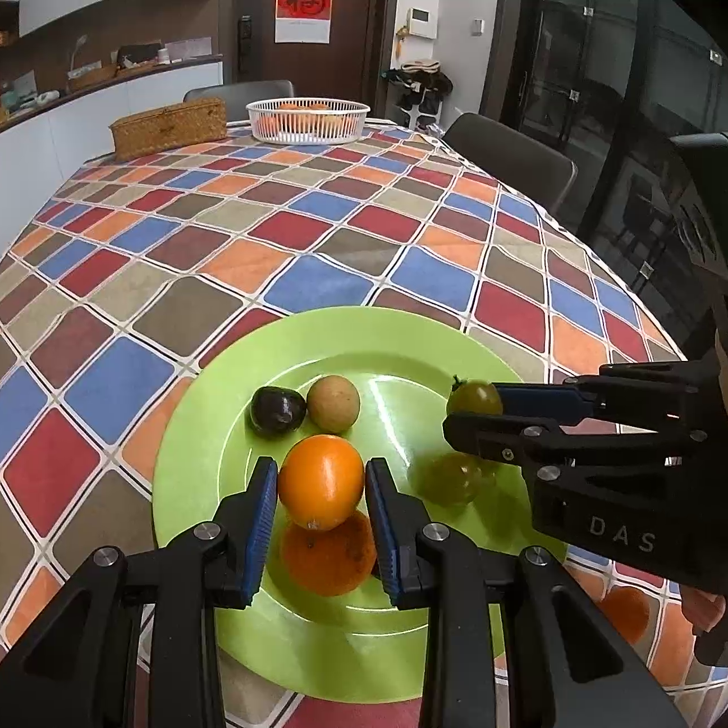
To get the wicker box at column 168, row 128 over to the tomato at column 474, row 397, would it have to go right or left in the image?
right
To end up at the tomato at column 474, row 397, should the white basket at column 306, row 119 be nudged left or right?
right
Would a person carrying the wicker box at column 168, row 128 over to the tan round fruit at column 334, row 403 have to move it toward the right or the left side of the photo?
right
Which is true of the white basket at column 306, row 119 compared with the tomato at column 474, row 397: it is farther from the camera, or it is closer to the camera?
farther
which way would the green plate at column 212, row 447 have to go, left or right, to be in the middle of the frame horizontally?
right
